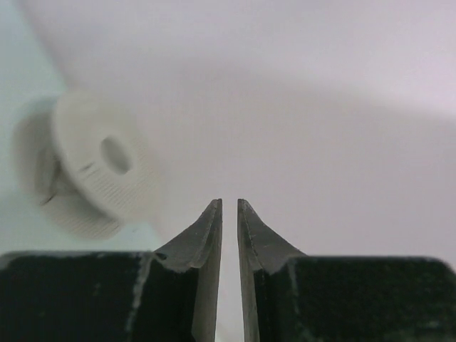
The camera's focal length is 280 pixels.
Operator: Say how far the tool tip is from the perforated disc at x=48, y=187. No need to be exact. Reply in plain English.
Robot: That's about 11 inches.
